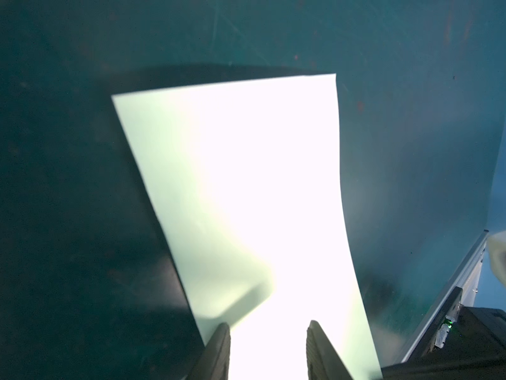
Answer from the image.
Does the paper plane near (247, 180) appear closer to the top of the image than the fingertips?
Yes.

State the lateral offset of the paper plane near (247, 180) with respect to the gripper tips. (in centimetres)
0.8 cm left.

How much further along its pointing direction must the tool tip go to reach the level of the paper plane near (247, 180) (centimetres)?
2.1 cm ahead.

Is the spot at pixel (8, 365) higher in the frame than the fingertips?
No.

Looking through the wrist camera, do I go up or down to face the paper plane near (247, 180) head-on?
Head up to aim at the paper plane near (247, 180).

